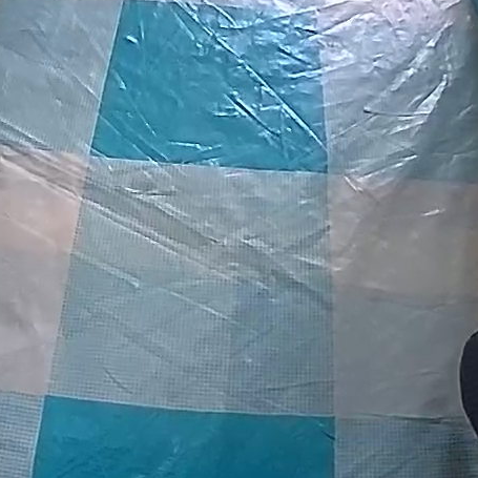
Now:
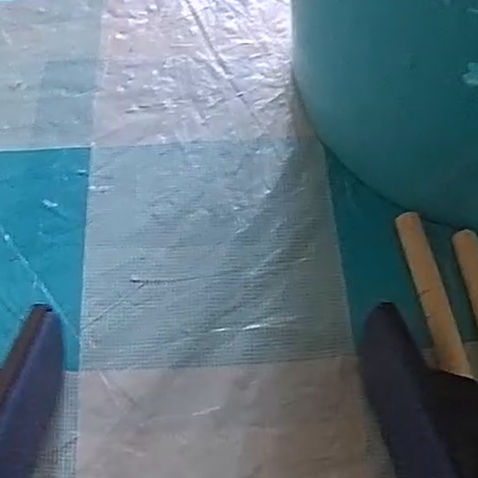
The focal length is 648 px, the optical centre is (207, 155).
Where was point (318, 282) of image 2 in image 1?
out of view
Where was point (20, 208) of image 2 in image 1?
[259, 49]
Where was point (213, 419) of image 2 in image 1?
[441, 219]
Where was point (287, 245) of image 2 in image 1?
out of view
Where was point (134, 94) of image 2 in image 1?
out of view
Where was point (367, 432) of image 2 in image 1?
out of view
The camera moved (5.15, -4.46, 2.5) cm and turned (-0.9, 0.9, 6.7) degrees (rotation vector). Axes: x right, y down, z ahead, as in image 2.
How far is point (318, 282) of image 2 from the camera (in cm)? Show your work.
Match in image 1: out of view, so can't triangulate
Estimated depth ~ 13.4 cm
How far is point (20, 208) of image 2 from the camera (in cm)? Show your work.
Match in image 1: (259, 49)
Lens distortion: too large to triangulate
Estimated depth ~ 14.7 cm
